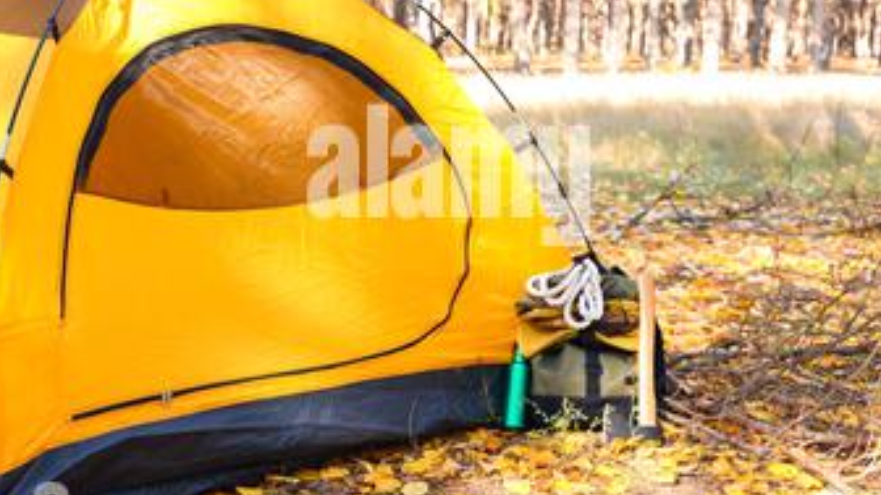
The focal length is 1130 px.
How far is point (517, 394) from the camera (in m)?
4.996
